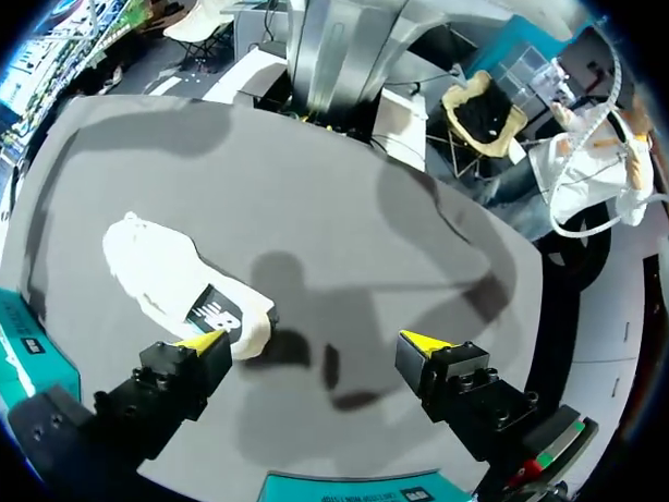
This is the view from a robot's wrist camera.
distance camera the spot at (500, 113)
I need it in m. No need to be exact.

1.18 m

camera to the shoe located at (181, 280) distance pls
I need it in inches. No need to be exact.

11 in

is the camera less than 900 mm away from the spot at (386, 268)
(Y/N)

Y

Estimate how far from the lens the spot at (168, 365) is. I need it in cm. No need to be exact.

6 cm

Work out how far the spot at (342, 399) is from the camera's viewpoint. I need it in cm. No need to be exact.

30 cm

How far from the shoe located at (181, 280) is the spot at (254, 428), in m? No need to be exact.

0.25 m

